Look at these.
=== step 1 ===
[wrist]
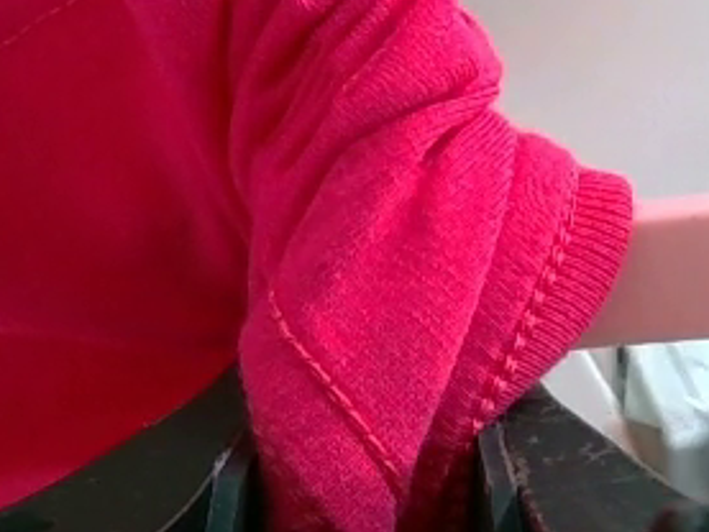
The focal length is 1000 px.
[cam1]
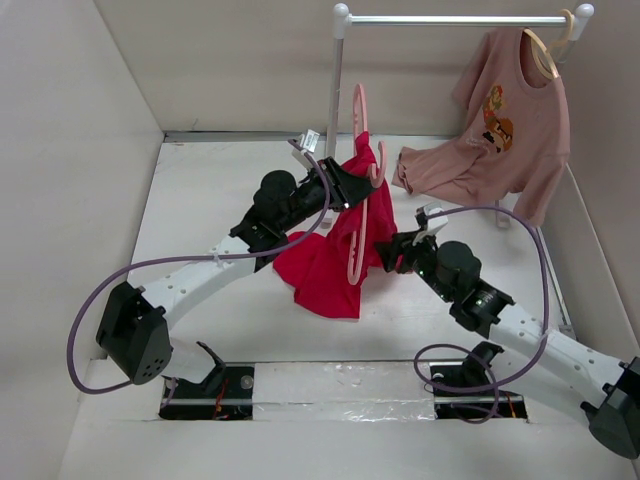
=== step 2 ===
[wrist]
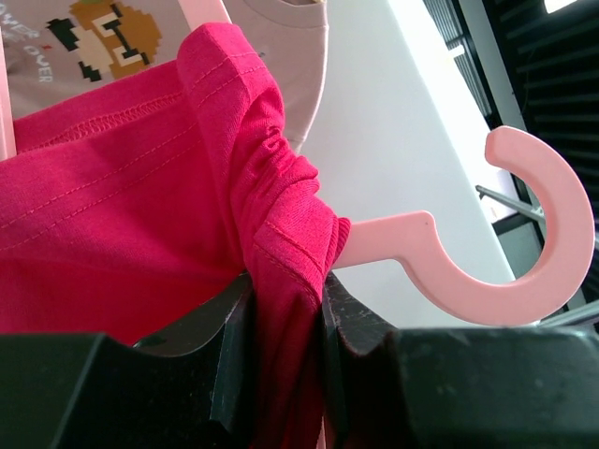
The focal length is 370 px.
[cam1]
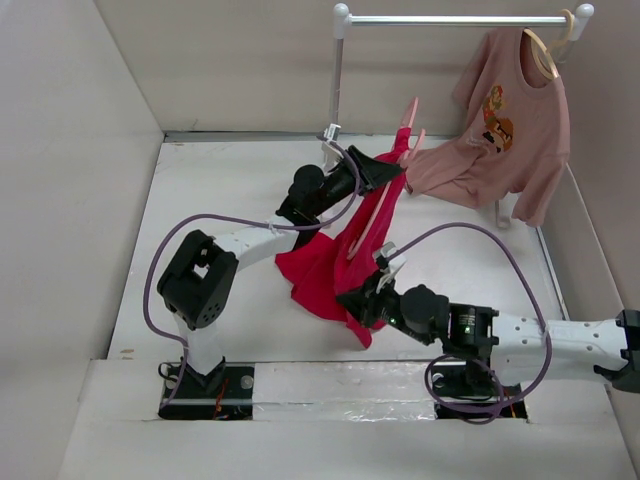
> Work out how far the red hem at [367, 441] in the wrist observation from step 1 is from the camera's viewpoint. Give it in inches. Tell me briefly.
It's 3.9 inches away.
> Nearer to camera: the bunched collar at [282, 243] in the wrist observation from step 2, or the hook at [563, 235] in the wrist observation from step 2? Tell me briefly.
The bunched collar, by the look of it.
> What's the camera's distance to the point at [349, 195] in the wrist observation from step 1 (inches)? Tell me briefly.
The point at [349, 195] in the wrist observation from step 1 sits about 4.2 inches away.
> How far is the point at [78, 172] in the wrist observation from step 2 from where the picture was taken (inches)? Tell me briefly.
I'd say 5.7 inches.
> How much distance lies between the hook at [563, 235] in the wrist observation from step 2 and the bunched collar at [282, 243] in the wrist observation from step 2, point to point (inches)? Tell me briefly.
Best guess: 4.2 inches.
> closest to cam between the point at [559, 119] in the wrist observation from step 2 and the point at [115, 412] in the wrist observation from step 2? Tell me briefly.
Should be the point at [115, 412] in the wrist observation from step 2.
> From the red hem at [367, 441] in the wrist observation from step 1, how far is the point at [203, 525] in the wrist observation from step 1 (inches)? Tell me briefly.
Approximately 0.9 inches.
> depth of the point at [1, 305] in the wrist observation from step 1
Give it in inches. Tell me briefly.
6.1 inches, roughly.
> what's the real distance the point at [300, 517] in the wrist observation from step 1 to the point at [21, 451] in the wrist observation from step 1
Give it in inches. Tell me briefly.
3.0 inches
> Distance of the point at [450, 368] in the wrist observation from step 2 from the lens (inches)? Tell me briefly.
Around 1.3 inches.
